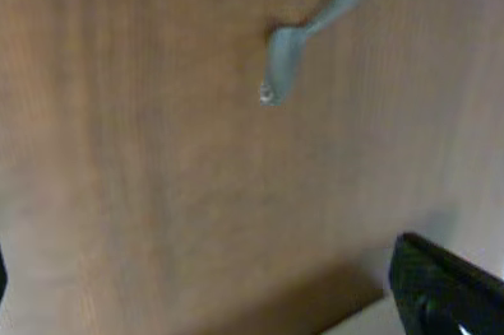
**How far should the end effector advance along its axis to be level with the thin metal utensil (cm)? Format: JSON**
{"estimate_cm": 12.8}

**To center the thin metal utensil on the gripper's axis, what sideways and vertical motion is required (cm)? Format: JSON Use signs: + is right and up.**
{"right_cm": 4.4, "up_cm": 1.5}

